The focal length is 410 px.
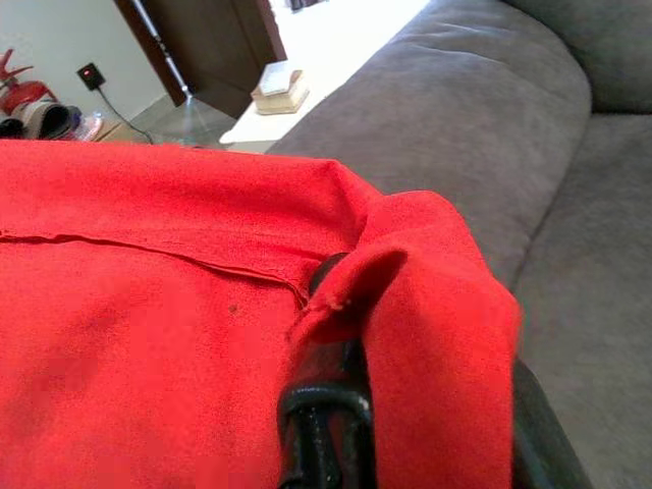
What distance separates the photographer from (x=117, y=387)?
0.090 metres

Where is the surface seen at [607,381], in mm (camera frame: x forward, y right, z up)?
(300, 207, -105)

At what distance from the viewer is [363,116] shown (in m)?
0.387

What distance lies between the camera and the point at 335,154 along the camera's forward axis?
1.161 ft

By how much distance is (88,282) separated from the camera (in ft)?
0.321

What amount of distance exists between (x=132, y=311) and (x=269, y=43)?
1104mm

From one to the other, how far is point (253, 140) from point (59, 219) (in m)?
0.787

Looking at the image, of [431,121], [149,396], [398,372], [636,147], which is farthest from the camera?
[636,147]

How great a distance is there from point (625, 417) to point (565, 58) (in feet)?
1.311

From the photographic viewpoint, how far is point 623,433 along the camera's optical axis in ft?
0.921

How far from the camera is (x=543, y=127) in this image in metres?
0.420

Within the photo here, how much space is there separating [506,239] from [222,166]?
11.67 inches

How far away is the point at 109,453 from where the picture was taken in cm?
8.4

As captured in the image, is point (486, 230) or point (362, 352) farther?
point (486, 230)

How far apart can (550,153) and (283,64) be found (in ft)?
2.095

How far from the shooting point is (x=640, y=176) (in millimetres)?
415

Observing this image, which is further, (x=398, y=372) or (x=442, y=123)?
(x=442, y=123)

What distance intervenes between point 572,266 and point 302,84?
27.26 inches

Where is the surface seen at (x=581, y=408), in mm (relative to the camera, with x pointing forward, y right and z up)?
(297, 186, -124)

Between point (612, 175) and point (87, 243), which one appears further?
point (612, 175)

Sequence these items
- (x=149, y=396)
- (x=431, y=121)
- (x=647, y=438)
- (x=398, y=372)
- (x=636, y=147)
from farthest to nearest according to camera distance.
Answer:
(x=636, y=147) > (x=431, y=121) > (x=647, y=438) > (x=149, y=396) > (x=398, y=372)

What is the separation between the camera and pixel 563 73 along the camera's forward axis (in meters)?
0.473

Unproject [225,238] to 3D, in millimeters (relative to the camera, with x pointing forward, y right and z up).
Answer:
(104, -25, 0)
